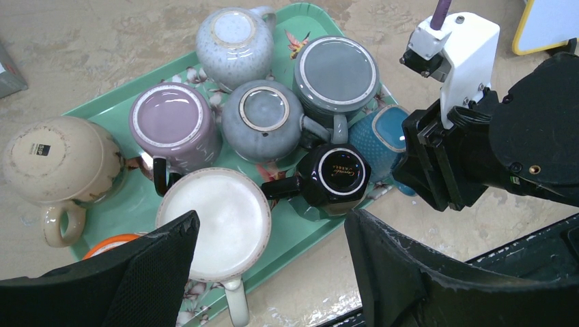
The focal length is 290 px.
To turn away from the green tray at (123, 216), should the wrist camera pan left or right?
right
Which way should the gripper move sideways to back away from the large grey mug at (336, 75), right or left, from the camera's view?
left
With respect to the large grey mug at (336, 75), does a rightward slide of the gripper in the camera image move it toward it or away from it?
toward it
